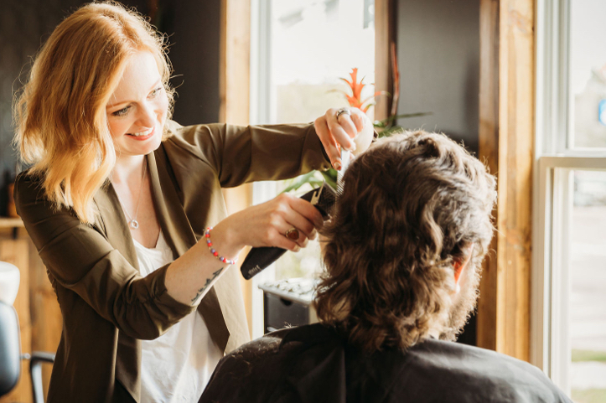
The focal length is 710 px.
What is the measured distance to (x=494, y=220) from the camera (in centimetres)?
192

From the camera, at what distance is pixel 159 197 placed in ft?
5.11

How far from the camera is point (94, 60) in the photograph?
4.52 ft

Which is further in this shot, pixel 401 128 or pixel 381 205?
pixel 401 128

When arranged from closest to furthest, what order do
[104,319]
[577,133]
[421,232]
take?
[421,232] < [104,319] < [577,133]

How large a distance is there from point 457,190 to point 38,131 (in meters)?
0.91

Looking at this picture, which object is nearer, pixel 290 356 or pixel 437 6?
pixel 290 356

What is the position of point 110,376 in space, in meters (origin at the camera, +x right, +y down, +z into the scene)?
(-0.38, 0.35, 1.38)

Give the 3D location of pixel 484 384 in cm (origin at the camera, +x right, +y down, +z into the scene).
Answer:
(26, 27, 105)

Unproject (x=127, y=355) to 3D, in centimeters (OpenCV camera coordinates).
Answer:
(-35, 31, 142)

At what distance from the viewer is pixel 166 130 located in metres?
1.66

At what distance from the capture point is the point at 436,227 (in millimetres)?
1057

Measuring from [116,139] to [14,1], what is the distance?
3.00 metres

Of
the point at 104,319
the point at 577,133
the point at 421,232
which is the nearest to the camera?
the point at 421,232

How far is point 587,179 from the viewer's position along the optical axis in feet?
6.12

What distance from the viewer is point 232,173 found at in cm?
173

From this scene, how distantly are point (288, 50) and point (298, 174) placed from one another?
168cm

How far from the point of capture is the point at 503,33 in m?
1.87

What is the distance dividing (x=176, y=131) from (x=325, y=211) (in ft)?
2.11

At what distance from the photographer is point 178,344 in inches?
59.2

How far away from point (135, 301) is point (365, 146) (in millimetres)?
600

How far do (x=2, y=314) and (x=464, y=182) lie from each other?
242cm
